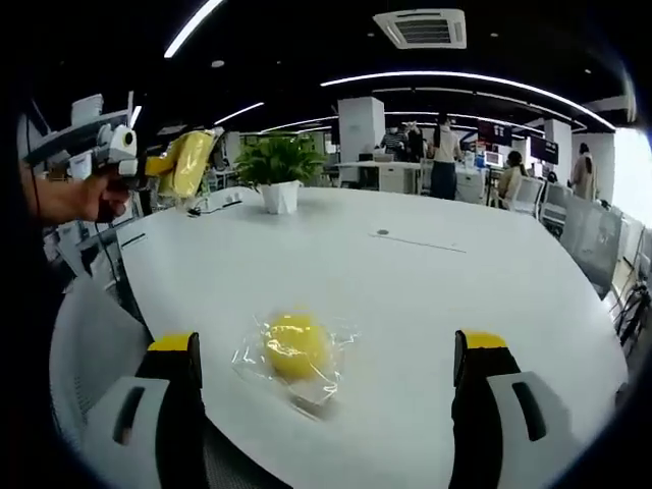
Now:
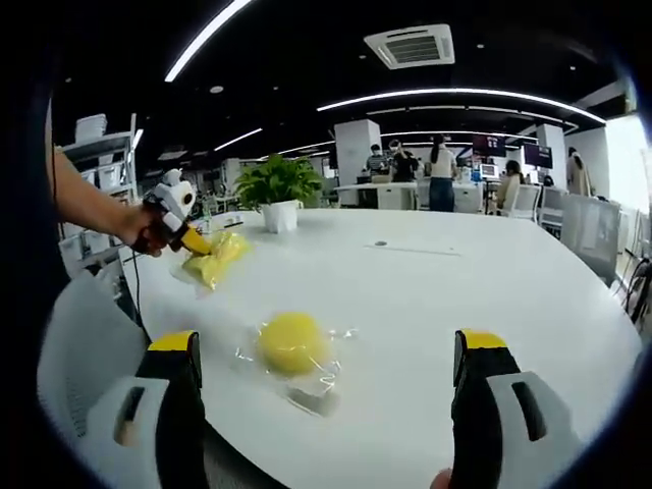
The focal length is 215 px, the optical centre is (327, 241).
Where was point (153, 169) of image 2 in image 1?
[152, 144]
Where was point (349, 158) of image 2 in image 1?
[352, 134]
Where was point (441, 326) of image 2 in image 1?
[440, 331]
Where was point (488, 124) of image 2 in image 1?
[495, 112]
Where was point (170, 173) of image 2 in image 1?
moved
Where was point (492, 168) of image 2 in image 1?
[496, 156]
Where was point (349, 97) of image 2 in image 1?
[354, 74]
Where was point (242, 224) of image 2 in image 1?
[241, 203]
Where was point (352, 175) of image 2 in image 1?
[355, 152]
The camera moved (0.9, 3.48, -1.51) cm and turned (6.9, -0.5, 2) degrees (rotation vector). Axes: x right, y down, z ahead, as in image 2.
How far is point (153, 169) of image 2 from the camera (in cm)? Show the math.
In image 1: (152, 144)
Lens distortion: too large to triangulate
Depth by eye ≈ 439.1 cm
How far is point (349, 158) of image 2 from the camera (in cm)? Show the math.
In image 1: (352, 134)
Lens distortion: too large to triangulate
Depth by eye ≈ 533.7 cm
